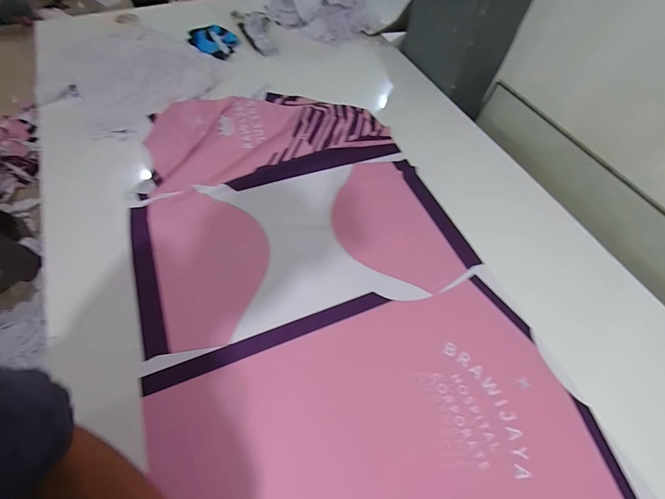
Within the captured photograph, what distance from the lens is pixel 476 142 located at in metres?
1.148

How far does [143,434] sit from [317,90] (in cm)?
113.4

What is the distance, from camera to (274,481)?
54.0 cm

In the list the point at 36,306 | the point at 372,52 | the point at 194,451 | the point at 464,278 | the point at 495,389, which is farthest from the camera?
the point at 36,306

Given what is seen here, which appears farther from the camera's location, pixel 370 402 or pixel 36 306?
pixel 36 306

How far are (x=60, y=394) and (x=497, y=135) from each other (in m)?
1.268

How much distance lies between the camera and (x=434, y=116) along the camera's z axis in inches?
47.77

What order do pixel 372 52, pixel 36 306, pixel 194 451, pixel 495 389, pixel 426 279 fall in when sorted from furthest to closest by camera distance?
pixel 36 306
pixel 372 52
pixel 426 279
pixel 495 389
pixel 194 451

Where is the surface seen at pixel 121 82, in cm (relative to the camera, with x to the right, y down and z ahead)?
(-67.7, -53.5, 102.6)

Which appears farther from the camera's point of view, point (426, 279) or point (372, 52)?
point (372, 52)

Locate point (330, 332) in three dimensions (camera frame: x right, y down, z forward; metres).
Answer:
(-0.005, 0.170, 0.651)

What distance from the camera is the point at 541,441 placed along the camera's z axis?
0.560 metres

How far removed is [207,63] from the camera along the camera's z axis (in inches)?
43.54

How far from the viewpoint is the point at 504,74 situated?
101.7cm

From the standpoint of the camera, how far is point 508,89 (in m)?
1.005

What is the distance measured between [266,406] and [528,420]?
1.582 ft

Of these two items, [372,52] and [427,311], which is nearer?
[427,311]

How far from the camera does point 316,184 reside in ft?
2.773

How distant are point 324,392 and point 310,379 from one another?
0.117 ft

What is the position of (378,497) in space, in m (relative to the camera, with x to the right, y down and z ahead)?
(0.079, 0.424, 0.536)

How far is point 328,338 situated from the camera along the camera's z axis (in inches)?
25.42

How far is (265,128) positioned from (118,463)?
0.842 m

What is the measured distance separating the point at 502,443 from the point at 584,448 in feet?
0.466
